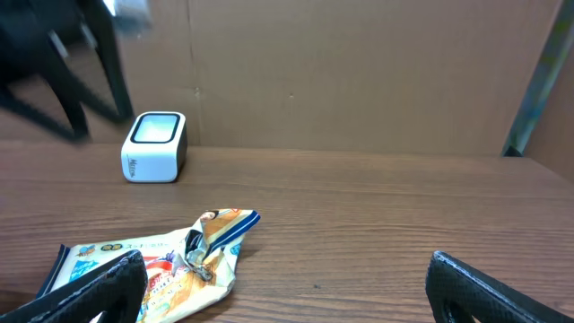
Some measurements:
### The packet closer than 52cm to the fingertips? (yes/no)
Yes.

